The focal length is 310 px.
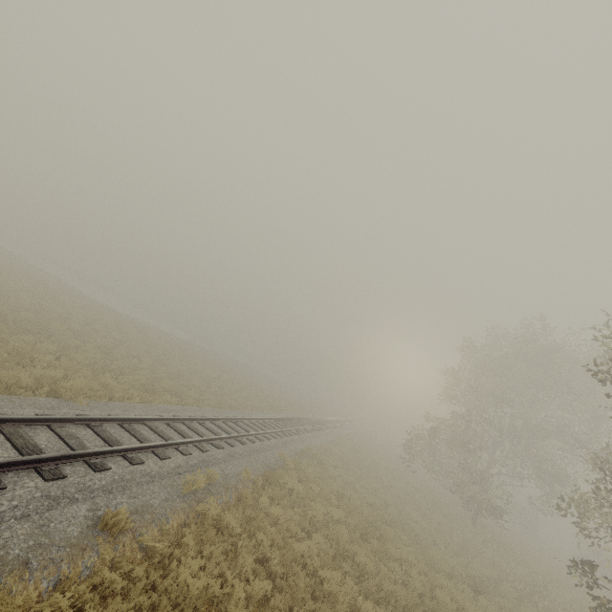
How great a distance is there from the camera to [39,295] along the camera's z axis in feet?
77.9

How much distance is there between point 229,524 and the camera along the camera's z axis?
7848 millimetres

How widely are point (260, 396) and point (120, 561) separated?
26.0 m

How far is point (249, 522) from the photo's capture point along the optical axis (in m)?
8.73

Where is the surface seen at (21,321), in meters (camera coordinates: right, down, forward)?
(-13.80, 0.77, 14.84)

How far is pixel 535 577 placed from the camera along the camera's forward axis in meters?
18.5

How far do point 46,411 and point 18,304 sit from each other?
14555mm

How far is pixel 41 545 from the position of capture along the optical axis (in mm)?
4758

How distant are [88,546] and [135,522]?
1.12m

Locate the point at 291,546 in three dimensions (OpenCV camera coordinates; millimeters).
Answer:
(-406, 6582, 8375)

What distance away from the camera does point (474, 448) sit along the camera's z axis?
71.7ft

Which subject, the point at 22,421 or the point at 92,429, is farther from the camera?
the point at 92,429

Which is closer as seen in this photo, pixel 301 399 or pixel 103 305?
pixel 103 305

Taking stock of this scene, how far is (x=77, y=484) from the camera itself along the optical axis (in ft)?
20.3

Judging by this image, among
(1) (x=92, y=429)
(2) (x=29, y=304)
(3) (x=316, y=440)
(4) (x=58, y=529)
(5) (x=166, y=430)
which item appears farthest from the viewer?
(3) (x=316, y=440)

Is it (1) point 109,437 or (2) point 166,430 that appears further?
(2) point 166,430

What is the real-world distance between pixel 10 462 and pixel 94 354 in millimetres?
12384

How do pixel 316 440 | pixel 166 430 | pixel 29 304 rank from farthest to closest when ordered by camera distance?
pixel 316 440, pixel 29 304, pixel 166 430

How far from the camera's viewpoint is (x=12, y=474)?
555 cm

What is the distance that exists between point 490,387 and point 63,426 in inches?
1049
